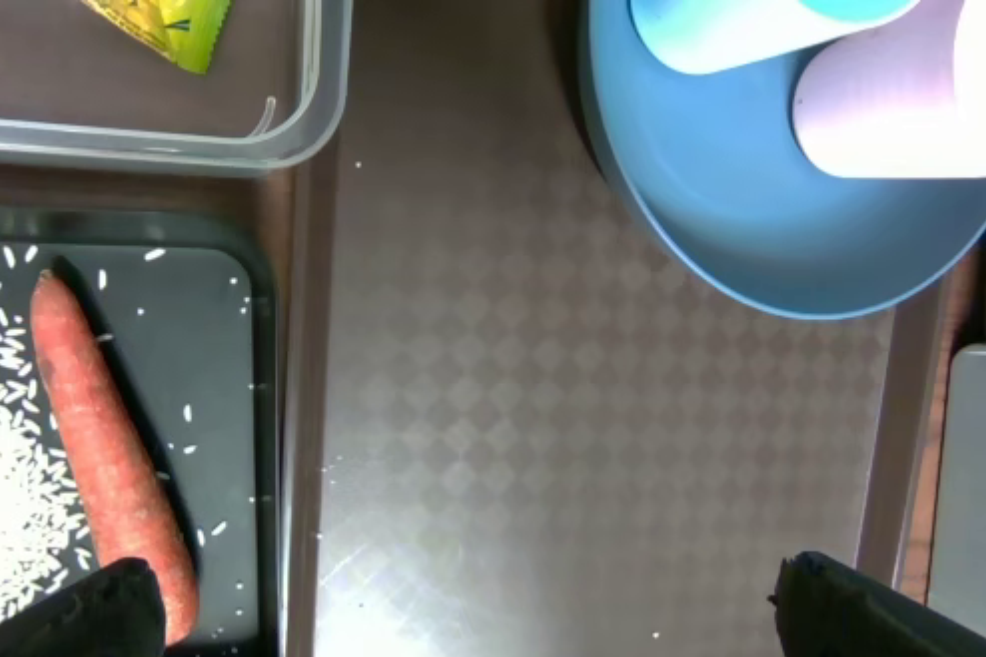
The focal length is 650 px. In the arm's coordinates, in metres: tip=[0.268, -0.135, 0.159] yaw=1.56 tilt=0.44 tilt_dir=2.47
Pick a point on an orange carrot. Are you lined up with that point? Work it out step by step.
Orange carrot: pixel (124, 500)
Going straight down, the gripper lands at: (344, 398)
Offset right in the image ≈ -0.076 m
Offset up in the image ≈ -0.029 m
Image right, in the arm's axes = (cos(yaw), sin(yaw)) = (cos(1.56), sin(1.56)) = (0.011, 1.000)
Image up, in the arm's axes = (-sin(yaw), cos(yaw)) = (-1.000, 0.011)
Move = offset right × image right + offset up × image up = -0.076 × (0.011, 1.000) + (-0.029) × (-1.000, 0.011) = (0.028, -0.076) m
Target = tip + move = (0.268, -0.135) + (0.028, -0.076) = (0.296, -0.211) m
Distance to move = √(0.028² + (-0.076)²) = 0.081 m
Lined up (within 0.02 m)? 0.081 ≥ 0.02, so no
